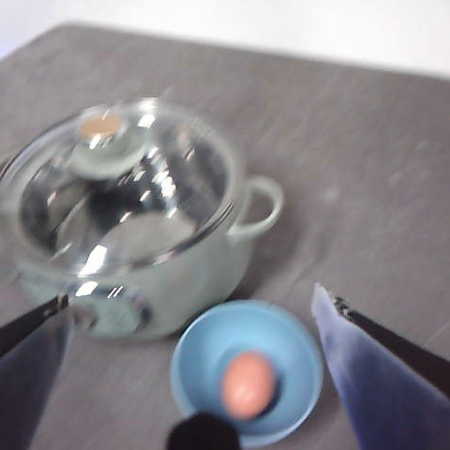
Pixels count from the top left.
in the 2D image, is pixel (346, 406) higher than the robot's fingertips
no
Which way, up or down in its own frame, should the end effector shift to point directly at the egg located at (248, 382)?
down
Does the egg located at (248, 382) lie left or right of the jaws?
right
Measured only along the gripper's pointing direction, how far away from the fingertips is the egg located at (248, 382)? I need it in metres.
0.169
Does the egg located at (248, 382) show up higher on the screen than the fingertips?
no
